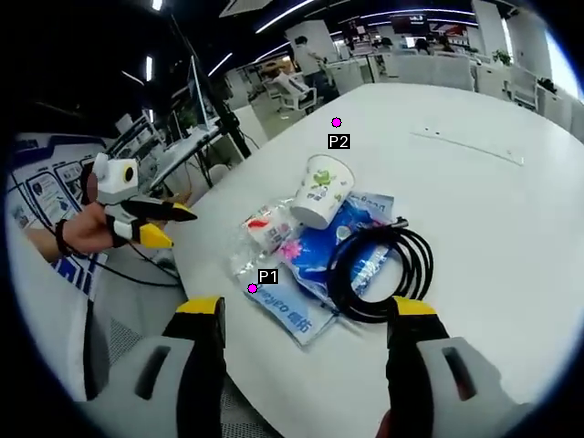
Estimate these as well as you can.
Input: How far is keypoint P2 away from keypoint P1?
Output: Roughly 21.0 inches in a straight line.
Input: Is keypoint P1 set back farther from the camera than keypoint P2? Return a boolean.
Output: False
